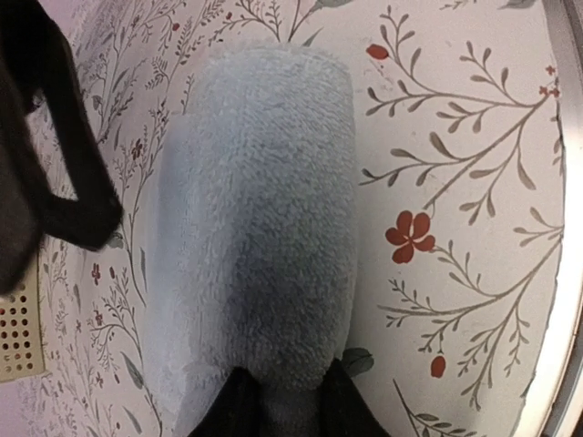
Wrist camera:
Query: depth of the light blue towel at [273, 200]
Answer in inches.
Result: 3.1 inches
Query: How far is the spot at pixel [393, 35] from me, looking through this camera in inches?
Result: 4.5 inches
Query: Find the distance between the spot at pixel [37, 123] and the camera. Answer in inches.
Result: 15.6 inches
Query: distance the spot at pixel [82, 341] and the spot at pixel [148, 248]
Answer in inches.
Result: 5.7 inches
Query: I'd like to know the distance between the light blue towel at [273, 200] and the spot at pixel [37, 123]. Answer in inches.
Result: 21.8 inches
